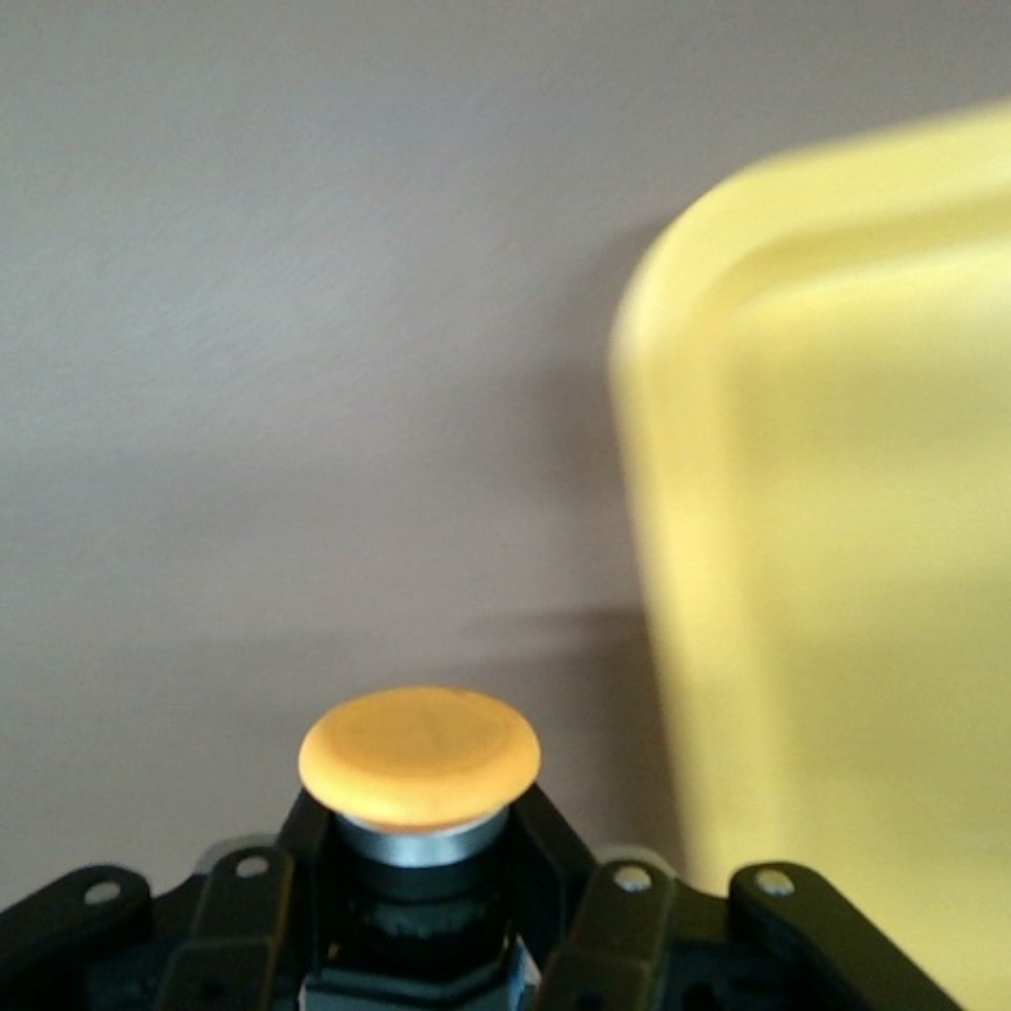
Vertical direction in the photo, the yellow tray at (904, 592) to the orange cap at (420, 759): down.
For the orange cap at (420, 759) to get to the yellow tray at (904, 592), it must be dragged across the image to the right.
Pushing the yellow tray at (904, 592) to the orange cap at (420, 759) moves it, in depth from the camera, closer
